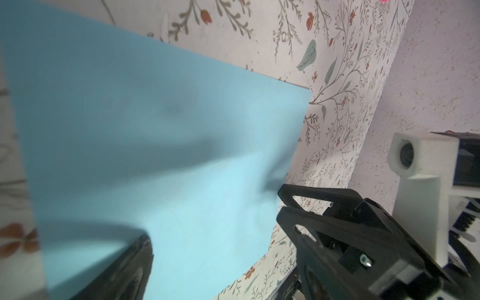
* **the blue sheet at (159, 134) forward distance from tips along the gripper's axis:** 1.6 centimeters
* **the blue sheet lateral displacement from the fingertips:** left: 3.2 centimeters
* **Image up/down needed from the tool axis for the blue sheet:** up
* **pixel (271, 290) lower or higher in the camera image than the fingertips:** lower
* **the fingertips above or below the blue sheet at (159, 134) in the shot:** below
